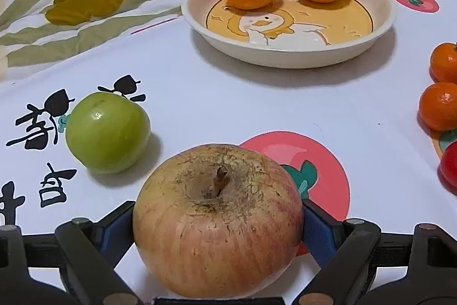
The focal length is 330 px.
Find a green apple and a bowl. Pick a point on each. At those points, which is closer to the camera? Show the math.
Green apple: at (107, 130), depth ≈ 18.6 cm
Bowl: at (295, 31), depth ≈ 28.4 cm
Comparison: 18.6 < 28.4
Closer: green apple
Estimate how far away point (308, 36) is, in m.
0.278
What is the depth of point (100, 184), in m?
0.208
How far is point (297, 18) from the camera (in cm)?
30.0
